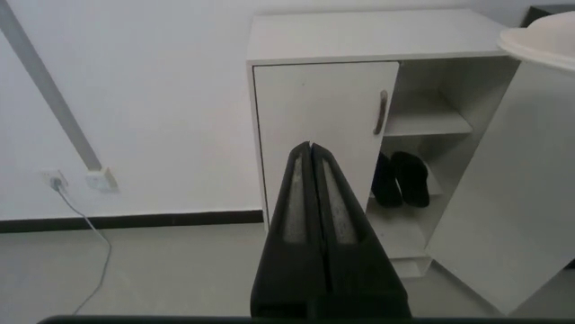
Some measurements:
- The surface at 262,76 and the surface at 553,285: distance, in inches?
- 52.7 inches
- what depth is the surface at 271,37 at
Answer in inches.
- 25.0 inches
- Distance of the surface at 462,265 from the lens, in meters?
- 0.930 meters
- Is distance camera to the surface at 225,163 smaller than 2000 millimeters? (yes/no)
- yes
